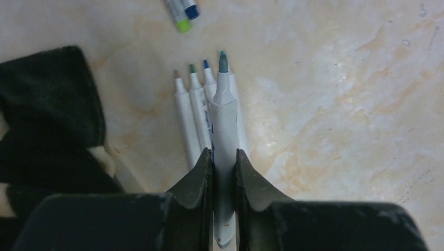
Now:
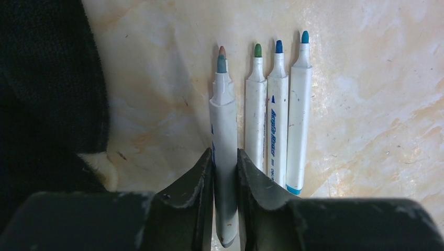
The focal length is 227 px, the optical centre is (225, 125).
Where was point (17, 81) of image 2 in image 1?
[50, 105]
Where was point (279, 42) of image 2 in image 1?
[205, 61]
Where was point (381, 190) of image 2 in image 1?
[328, 169]
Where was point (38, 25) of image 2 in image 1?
[59, 71]
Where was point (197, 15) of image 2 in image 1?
[150, 52]
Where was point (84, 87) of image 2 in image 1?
[87, 105]
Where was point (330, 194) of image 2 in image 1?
[281, 175]
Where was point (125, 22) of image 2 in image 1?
[108, 63]
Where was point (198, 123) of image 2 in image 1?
[163, 123]
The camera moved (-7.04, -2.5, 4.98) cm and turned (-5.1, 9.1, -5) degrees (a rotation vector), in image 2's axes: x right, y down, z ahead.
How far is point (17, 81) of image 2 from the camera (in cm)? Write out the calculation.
In image 1: (50, 105)
Lens distortion: small
Corrected for the turn = (50, 105) rotated by (5.1, -9.1, 5) degrees = (-16, 60)
Shift in x = -16 − 17 = -33 px
Pixels from centre = -16 − 225 = -241 px
Depth = (focal length × move right − pixels from centre × move ahead) ÷ shift = (227 × (-7.04) − (-241) × 4.98) ÷ (-33) = (-1598.08 − (-1200.18)) ÷ (-33) = -397.9 ÷ (-33) = 12.1 cm
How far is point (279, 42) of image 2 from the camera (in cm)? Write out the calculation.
In image 1: (205, 61)
Lens distortion: small
Corrected for the turn = (205, 61) rotated by (5.1, -9.1, 5) degrees = (174, 33)
Shift in x = 174 − 279 = -105 px
Pixels from centre = 174 − 225 = -51 px
Depth = (focal length × move right − pixels from centre × move ahead) ÷ shift = (227 × (-7.04) − (-51) × 4.98) ÷ (-105) = (-1598.08 − (-253.98)) ÷ (-105) = -1344.1 ÷ (-105) = 12.8 cm
